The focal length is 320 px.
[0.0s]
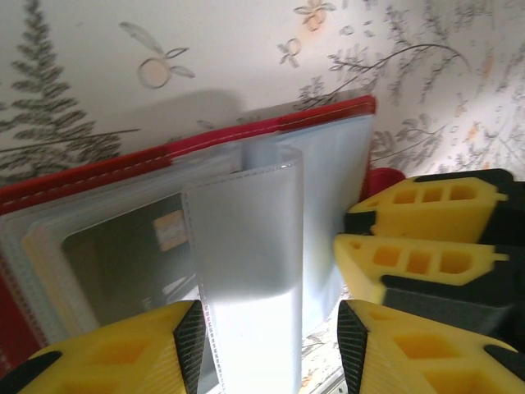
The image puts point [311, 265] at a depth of 15 cm.
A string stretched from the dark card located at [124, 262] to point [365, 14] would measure 13 cm.
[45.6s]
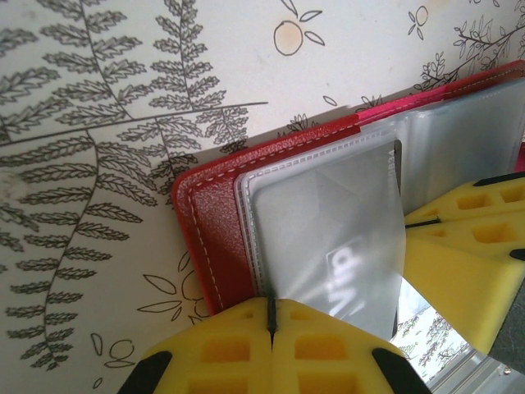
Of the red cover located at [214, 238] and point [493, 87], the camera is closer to the red cover located at [214, 238].
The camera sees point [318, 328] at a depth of 7 cm.
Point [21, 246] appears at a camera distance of 6 cm.
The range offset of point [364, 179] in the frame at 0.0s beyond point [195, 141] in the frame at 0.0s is 6 cm.
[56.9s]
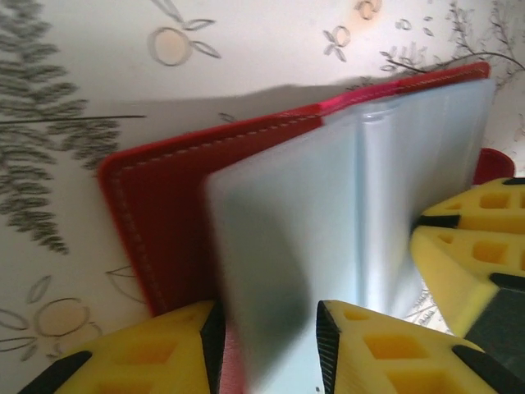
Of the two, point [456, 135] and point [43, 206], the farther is point [456, 135].
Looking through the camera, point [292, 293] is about 10 cm away.
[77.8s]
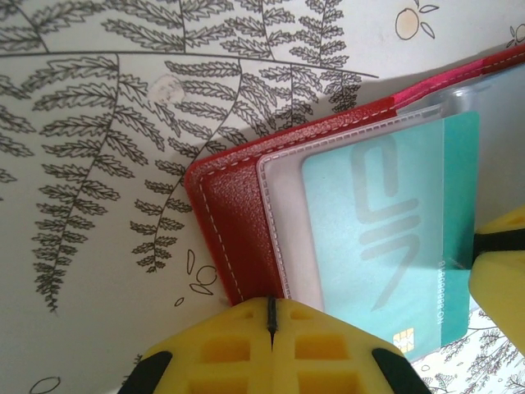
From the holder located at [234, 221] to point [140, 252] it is 2 cm.
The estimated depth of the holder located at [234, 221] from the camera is 8 cm.
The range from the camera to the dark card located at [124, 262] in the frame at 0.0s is 9 cm.
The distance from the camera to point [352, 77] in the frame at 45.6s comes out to 9 cm.
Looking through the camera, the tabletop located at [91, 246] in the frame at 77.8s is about 7 cm away.
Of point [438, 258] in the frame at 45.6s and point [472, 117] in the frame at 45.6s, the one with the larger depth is point [472, 117] in the frame at 45.6s.
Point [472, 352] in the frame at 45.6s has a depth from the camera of 24 cm.
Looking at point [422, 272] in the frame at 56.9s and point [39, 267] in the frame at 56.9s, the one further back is point [422, 272] in the frame at 56.9s.
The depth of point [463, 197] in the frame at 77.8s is 10 cm.
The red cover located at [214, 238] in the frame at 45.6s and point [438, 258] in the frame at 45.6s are 7 cm apart.
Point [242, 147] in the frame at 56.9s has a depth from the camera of 8 cm.
